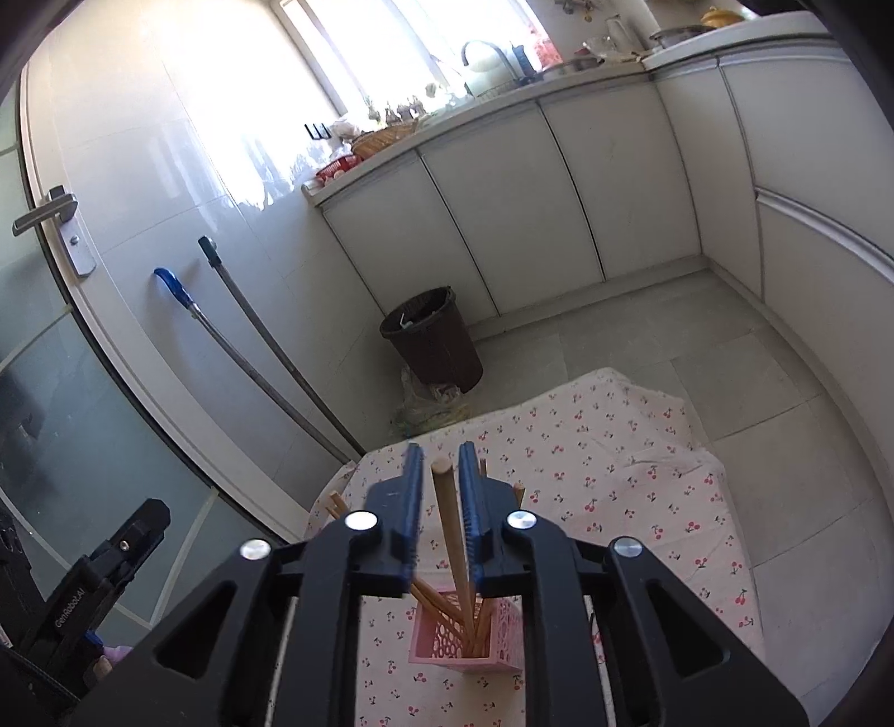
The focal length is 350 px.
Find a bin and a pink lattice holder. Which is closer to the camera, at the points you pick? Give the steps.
Bin: pixel (426, 329), depth ≈ 95.8 cm
Pink lattice holder: pixel (433, 645), depth ≈ 23.7 cm
Depths: 23.7 < 95.8
Closer: pink lattice holder
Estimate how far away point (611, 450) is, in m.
0.392
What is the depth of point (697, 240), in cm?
88.3
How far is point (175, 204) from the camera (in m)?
0.537
